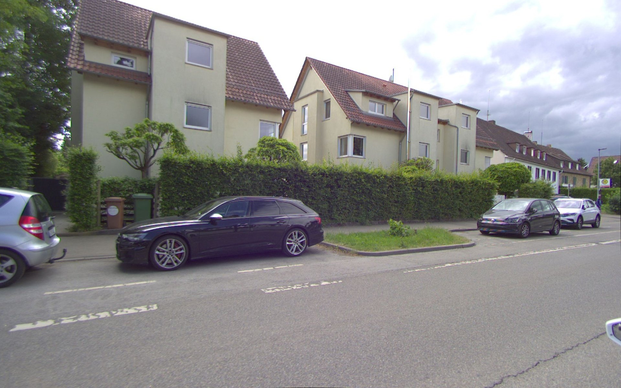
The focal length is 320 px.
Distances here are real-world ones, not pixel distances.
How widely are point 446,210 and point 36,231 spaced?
58.5 ft

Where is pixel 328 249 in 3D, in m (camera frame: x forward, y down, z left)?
(8.49, 1.35, -0.41)

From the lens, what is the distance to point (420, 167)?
54.5 ft

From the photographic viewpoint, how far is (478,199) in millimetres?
20027

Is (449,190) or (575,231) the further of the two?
(449,190)

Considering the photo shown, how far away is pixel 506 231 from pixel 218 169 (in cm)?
1201

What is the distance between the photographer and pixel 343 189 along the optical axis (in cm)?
1417

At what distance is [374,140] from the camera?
71.8 ft

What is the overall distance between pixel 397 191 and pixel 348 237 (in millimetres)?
7436

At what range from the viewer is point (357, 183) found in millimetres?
14408

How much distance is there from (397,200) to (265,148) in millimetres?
7195

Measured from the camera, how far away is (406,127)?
22.3m

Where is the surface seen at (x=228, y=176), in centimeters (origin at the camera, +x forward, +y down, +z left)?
(1136, -67, 300)

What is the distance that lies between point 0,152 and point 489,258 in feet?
41.4

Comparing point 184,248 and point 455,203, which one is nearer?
point 184,248

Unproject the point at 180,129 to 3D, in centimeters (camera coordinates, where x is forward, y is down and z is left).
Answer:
(1420, -286, 588)

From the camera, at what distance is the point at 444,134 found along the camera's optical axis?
25.6m

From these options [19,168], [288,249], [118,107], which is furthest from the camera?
[118,107]

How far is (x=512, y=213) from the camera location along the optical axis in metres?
12.6

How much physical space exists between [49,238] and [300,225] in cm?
522

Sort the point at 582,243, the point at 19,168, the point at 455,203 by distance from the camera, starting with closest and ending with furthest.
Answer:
the point at 19,168 < the point at 582,243 < the point at 455,203

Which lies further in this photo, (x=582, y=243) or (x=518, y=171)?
(x=518, y=171)

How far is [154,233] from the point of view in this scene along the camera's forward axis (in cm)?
637
